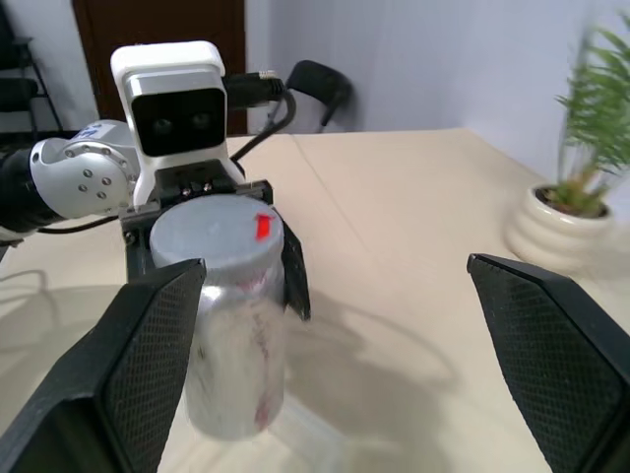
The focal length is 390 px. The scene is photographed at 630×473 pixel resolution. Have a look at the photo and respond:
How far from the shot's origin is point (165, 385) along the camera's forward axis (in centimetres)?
7.5

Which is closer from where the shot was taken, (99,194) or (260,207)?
(260,207)

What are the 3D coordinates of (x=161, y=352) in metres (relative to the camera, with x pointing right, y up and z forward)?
(-0.028, -0.022, 0.074)

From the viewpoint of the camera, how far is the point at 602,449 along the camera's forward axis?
60 millimetres

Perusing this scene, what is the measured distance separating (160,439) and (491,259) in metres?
0.083

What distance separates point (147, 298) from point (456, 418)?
0.303 meters

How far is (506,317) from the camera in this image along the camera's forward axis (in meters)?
0.085

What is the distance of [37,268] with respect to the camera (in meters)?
0.399

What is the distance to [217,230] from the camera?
135 mm

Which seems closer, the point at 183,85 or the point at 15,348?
the point at 183,85

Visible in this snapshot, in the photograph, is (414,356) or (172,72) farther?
(414,356)

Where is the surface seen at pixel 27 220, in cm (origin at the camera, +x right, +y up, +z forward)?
(-20.1, 1.1, 27.4)

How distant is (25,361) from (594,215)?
1.901 feet

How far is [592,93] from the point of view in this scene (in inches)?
14.86

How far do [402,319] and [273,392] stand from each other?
0.794 feet

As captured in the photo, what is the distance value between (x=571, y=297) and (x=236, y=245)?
93 mm

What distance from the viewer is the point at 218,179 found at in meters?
0.199

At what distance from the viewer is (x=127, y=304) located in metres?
0.071

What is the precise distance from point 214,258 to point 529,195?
44.7 cm

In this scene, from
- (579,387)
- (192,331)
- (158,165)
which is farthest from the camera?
(158,165)

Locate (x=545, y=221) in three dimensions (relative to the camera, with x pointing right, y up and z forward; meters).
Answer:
(0.266, 0.016, 0.435)

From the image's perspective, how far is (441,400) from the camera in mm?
316

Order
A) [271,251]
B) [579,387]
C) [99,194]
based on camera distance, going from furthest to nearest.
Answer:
[99,194] > [271,251] > [579,387]
